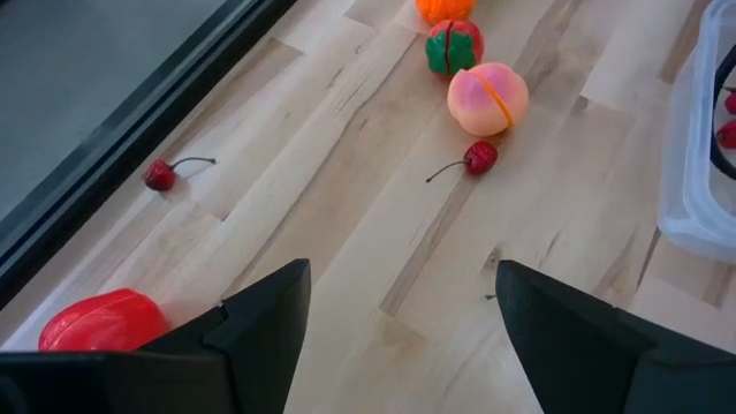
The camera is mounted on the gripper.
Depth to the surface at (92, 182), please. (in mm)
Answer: ~285 millimetres.
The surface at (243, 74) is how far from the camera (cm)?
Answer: ~33.7 centimetres.
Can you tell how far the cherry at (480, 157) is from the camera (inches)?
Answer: ~10.4 inches.
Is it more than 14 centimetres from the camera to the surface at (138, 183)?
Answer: Yes.
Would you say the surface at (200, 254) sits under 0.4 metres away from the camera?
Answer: Yes.
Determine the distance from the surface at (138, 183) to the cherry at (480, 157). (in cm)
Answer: ~26.9 centimetres.
